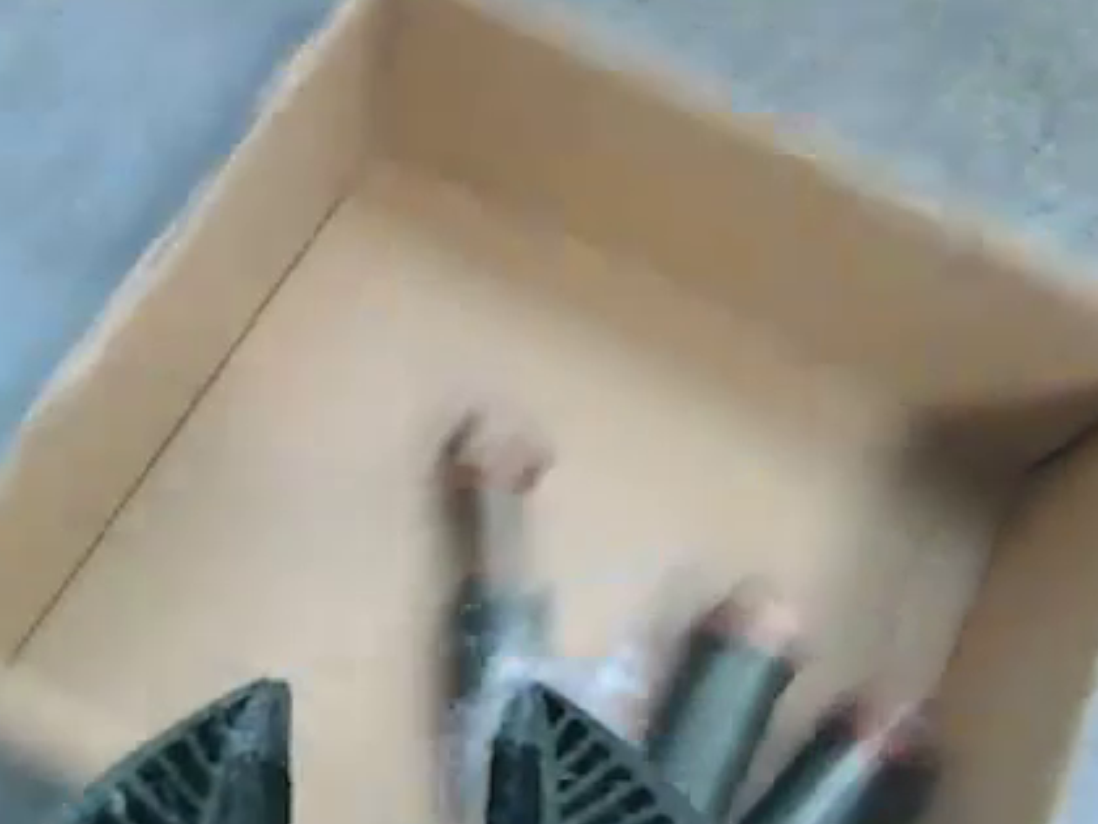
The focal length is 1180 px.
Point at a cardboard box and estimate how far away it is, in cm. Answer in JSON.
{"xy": [793, 377], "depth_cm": 23.3}
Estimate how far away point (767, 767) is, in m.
0.206
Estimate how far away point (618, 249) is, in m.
0.240
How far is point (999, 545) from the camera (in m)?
0.226
